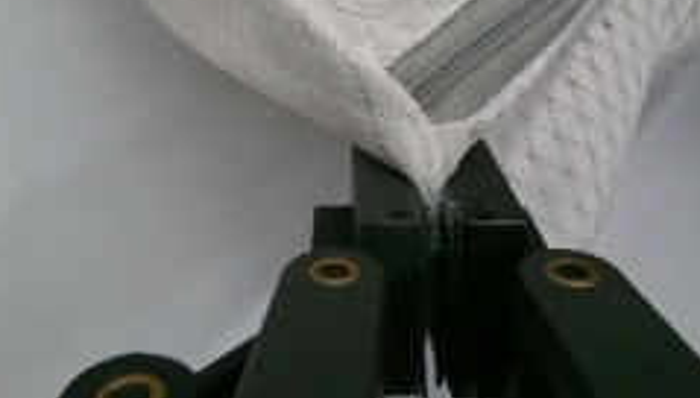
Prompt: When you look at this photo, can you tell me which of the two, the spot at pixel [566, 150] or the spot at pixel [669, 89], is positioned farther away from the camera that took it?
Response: spot at pixel [669, 89]

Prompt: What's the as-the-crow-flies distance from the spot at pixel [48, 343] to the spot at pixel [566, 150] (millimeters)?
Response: 132

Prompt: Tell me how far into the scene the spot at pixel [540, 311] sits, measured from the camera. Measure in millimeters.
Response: 69

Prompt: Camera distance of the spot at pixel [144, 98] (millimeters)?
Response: 184

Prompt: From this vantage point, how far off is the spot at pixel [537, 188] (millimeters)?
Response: 152

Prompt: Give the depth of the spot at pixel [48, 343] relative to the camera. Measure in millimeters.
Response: 152

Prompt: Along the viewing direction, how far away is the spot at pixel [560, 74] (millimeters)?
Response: 151

